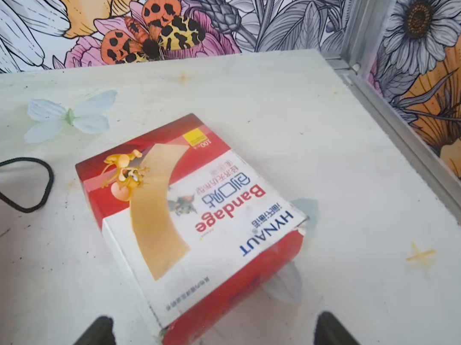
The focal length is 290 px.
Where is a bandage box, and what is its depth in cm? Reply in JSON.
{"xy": [190, 224], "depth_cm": 17.8}
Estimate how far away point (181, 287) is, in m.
0.15
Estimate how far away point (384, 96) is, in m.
0.43
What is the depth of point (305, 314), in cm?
18.0
